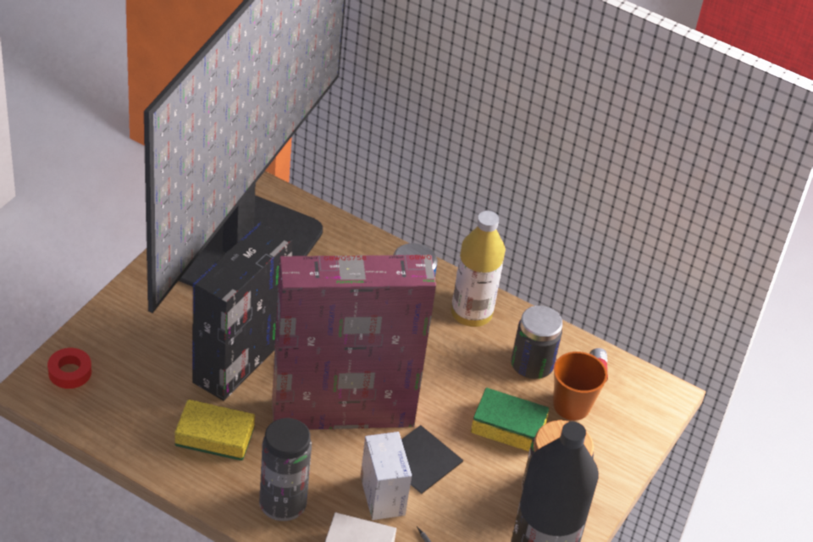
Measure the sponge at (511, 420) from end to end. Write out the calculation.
True span ~ 9.1 cm
Edge pixels: (476, 409), (538, 429)
Span in pixels = sqrt((538 - 476)**2 + (429 - 409)**2) = 65 px
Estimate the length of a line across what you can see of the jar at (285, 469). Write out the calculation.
True span ~ 6.3 cm
Edge pixels: (260, 468), (309, 470)
Span in pixels = sqrt((309 - 260)**2 + (470 - 468)**2) = 49 px
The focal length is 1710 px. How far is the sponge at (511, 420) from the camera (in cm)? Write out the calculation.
Distance = focal length * true span / span in pixels = 1710 * 9.1 / 65 = 239.4 cm
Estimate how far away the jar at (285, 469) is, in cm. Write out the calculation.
Distance = focal length * true span / span in pixels = 1710 * 6.3 / 49 = 219.9 cm
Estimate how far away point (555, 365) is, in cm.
245.4
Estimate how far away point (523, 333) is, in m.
2.483
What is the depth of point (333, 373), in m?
2.344
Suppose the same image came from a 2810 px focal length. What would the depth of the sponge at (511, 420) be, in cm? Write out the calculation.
Distance = focal length * true span / span in pixels = 2810 * 9.1 / 65 = 393.4 cm
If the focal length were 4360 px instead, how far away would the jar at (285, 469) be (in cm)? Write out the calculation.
Distance = focal length * true span / span in pixels = 4360 * 6.3 / 49 = 560.6 cm
